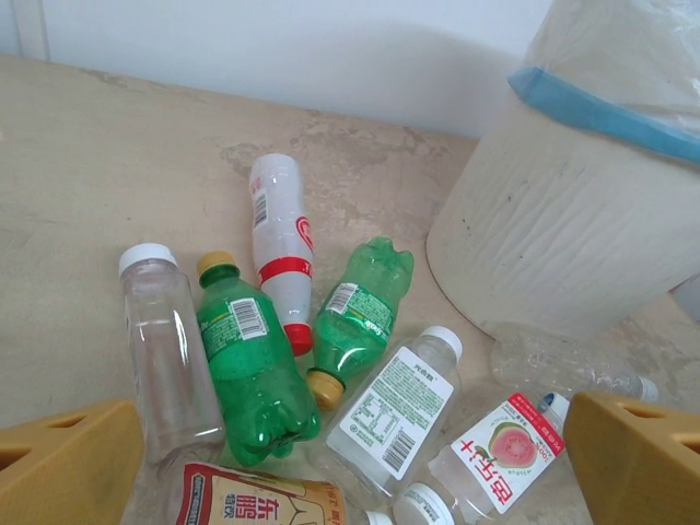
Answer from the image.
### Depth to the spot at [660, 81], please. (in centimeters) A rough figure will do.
26 centimeters

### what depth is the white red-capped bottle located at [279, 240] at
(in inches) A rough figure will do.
15 inches

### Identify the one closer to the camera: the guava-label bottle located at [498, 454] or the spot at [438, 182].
the guava-label bottle located at [498, 454]

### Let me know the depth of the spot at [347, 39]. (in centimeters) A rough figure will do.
60 centimeters

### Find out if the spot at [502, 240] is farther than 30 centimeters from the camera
yes

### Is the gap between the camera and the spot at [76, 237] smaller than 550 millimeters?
yes

